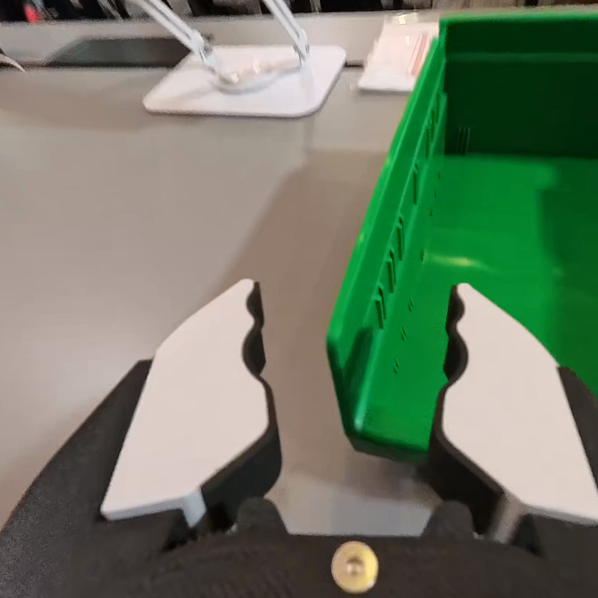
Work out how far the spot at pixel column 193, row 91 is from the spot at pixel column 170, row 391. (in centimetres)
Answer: Roughly 50.2 centimetres.
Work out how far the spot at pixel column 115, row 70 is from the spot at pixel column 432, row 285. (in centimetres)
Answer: Roughly 58.3 centimetres.
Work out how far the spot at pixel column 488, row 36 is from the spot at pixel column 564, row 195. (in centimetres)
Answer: Roughly 12.9 centimetres.
